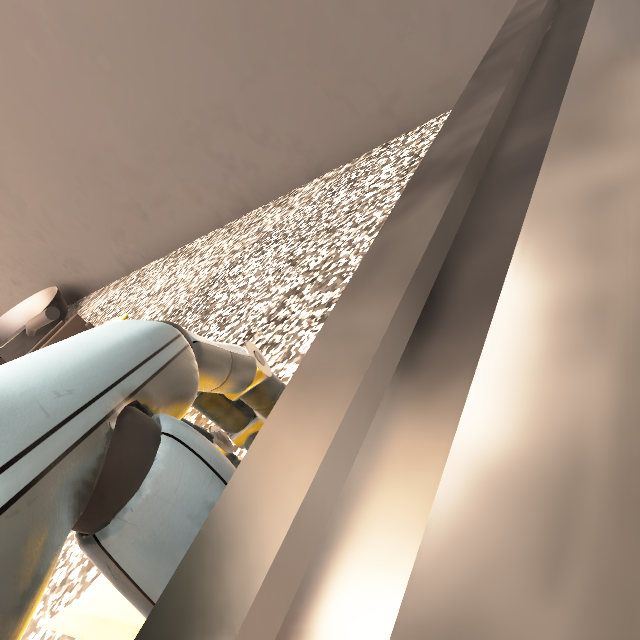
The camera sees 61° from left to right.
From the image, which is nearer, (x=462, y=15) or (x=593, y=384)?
(x=593, y=384)

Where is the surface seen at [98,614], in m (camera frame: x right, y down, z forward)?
(-0.079, 0.106, 0.195)

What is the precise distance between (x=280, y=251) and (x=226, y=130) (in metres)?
0.24

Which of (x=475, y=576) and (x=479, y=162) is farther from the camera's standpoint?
(x=479, y=162)

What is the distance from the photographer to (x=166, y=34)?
0.62 meters

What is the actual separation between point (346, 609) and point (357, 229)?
1.299 ft

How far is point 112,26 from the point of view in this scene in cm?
64.8

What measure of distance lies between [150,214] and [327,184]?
1.207 feet

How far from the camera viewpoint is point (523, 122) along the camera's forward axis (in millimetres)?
152

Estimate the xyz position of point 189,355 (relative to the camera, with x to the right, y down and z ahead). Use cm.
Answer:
(-3.5, 0.9, 14.4)

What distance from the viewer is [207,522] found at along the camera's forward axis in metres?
0.09

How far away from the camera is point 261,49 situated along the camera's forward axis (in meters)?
0.59

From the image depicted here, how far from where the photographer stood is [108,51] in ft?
2.22

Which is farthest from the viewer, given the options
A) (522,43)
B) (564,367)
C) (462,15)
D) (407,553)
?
(462,15)

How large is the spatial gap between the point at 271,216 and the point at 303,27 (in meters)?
0.21

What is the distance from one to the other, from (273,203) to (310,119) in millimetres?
131

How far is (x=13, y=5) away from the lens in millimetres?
689

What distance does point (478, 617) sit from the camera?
0.07m

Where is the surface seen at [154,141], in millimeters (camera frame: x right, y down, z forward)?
(-227, -245, 749)

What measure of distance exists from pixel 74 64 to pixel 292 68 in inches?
12.76

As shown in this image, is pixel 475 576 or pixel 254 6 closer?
pixel 475 576

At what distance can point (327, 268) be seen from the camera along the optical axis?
1.380ft

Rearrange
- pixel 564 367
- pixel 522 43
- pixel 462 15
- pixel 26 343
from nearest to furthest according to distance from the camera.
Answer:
pixel 564 367, pixel 522 43, pixel 462 15, pixel 26 343
